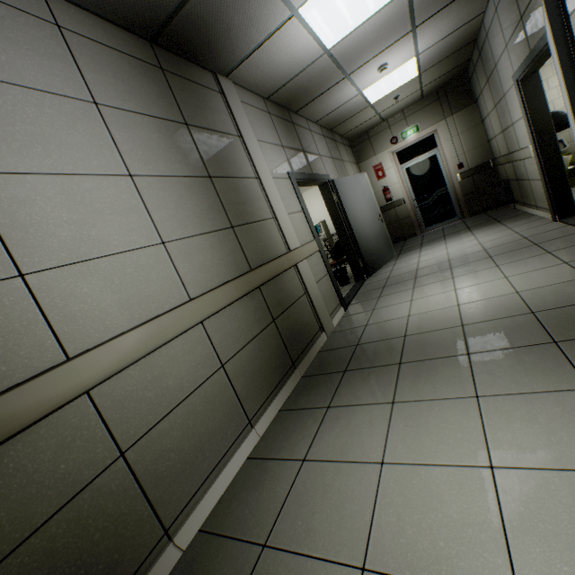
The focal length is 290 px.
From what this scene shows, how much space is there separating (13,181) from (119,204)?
1.65 ft

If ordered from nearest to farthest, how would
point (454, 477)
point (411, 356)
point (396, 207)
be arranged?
point (454, 477) → point (411, 356) → point (396, 207)

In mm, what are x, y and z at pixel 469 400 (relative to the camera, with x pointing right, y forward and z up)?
(1086, 1716, -673)

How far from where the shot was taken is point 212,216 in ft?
8.21

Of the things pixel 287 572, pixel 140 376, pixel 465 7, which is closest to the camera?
pixel 287 572

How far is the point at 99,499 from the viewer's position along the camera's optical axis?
132 cm

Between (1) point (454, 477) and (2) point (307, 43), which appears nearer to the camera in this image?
(1) point (454, 477)

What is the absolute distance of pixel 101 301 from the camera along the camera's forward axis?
1564 millimetres

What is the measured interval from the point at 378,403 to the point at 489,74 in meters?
6.39

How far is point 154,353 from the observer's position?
1725 millimetres

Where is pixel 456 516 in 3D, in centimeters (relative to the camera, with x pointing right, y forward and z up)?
(69, 117, -93)

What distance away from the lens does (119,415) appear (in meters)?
1.48

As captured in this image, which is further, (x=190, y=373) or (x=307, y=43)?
(x=307, y=43)

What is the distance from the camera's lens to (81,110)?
1.77 meters

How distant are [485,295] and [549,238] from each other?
1.74m

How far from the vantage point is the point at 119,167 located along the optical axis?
6.16 ft

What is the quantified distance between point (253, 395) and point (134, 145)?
206cm

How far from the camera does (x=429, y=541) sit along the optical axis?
1.12 meters

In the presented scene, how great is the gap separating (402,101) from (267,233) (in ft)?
20.2

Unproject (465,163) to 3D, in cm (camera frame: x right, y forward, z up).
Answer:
(459, 741, 318)

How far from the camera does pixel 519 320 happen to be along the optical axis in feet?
7.48

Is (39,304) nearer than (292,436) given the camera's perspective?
Yes

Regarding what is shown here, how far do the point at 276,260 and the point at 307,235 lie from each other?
3.78 feet
